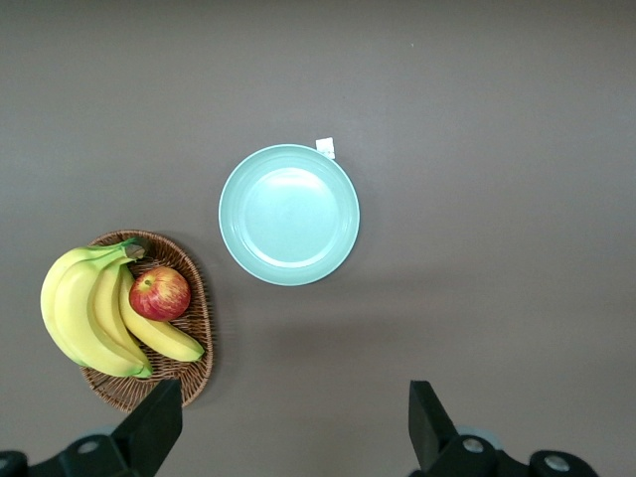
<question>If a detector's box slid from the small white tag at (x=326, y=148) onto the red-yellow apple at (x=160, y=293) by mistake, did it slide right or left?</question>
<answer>left</answer>
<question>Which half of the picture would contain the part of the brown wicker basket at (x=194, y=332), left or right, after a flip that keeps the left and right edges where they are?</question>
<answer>left</answer>
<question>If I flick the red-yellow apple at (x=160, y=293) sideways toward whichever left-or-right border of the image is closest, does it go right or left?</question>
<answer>left</answer>
